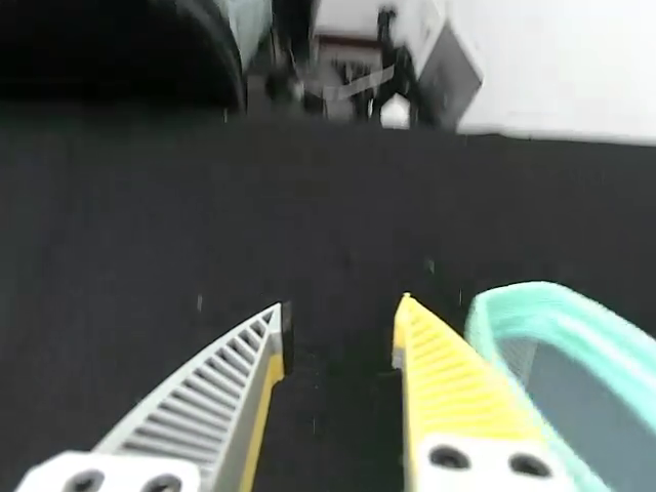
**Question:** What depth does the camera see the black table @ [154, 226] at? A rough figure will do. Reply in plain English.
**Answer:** Seen from the camera, the black table @ [154, 226] lies at a depth of 14 inches.

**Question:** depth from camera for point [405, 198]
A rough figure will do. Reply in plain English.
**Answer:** In camera coordinates, point [405, 198] has a depth of 16 inches.

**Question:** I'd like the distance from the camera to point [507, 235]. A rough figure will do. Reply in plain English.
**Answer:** From the viewpoint of this photo, point [507, 235] is 16 inches away.

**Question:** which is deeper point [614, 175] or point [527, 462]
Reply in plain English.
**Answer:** Depth comparison of point [614, 175] and point [527, 462]: the farther is point [614, 175].

